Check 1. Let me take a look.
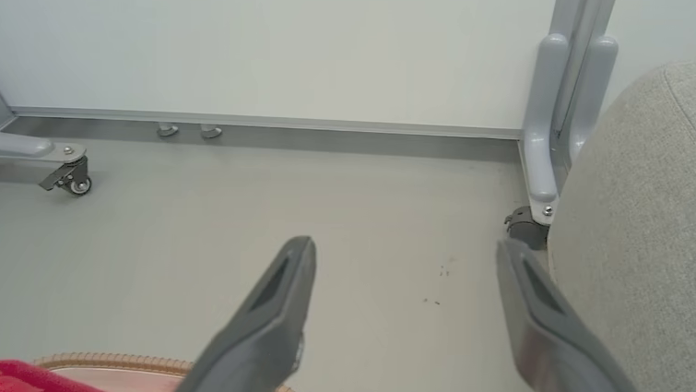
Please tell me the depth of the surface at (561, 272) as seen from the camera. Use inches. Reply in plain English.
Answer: The surface at (561, 272) sits about 16.1 inches away.
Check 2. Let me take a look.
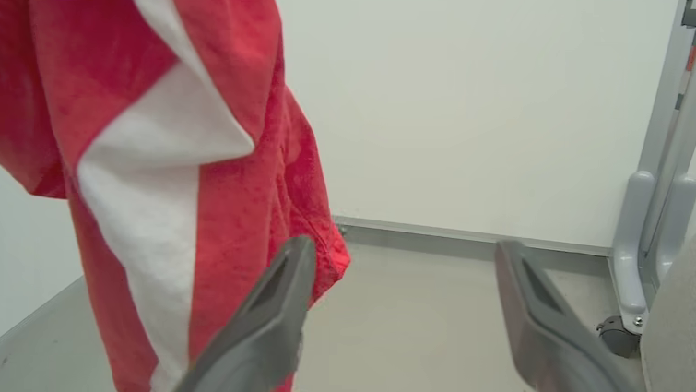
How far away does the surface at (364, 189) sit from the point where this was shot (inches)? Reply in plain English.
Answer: Maybe 35.4 inches.
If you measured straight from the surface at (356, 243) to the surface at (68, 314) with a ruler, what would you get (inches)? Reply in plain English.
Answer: It comes to 22.3 inches.
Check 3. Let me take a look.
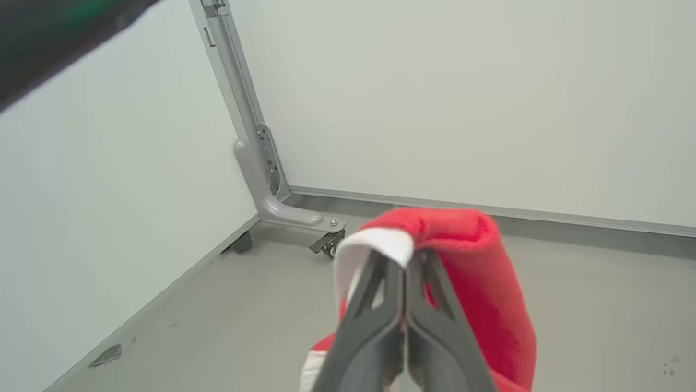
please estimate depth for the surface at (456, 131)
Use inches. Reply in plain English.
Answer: Close to 31.8 inches.
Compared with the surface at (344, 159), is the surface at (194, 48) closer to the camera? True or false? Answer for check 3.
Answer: true
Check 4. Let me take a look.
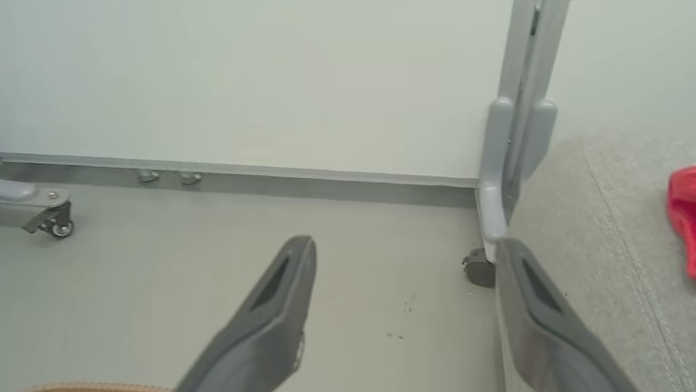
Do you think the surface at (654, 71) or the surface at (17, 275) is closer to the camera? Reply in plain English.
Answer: I'd say the surface at (654, 71).
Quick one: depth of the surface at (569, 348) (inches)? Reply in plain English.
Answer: Its depth is about 2.9 inches.
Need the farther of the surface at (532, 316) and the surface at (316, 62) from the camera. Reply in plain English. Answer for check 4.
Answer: Farther: the surface at (316, 62)
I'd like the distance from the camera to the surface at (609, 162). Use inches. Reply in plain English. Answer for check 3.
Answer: Close to 27.4 inches.
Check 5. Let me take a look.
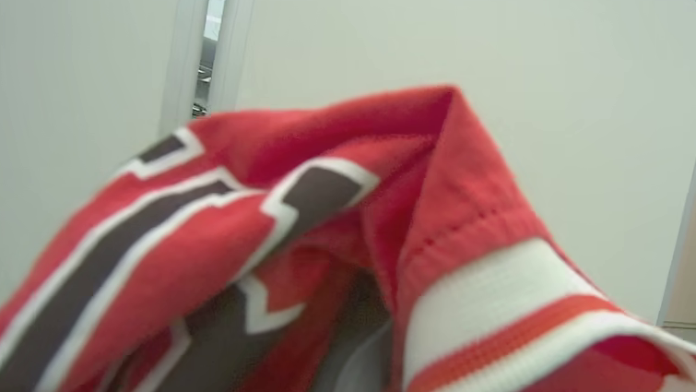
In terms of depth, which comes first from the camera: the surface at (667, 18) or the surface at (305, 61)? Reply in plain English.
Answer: Going with the surface at (305, 61).
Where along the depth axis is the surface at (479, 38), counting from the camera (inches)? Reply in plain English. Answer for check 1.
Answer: Estimated at 24.7 inches.
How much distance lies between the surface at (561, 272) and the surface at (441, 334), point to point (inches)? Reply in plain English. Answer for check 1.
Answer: ~7.0 inches
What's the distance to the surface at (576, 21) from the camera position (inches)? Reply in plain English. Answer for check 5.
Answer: Its depth is about 30.5 inches.
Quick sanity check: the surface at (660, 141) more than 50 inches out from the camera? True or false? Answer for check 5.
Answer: false
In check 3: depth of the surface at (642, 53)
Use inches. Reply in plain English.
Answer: 23.8 inches from the camera.
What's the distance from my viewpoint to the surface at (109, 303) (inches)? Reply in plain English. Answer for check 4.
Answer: The camera is 27.4 inches from the surface at (109, 303).
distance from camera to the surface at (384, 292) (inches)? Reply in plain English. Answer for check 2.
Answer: About 33.1 inches from the camera.
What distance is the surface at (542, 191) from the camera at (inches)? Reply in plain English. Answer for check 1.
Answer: About 23.8 inches.
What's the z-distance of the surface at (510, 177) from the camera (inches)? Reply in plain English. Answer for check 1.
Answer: The camera is 28.8 inches from the surface at (510, 177).
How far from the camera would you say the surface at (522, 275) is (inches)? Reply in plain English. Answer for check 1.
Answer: 3.7 inches or so.
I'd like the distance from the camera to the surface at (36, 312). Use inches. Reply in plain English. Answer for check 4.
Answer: The camera is 27.1 inches from the surface at (36, 312).
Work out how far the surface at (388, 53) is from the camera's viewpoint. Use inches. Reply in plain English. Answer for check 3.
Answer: The camera is 31.5 inches from the surface at (388, 53).
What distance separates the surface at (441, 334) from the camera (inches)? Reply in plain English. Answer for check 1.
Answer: 20.9 inches from the camera.
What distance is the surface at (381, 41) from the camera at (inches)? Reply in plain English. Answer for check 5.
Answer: 26.5 inches or so.
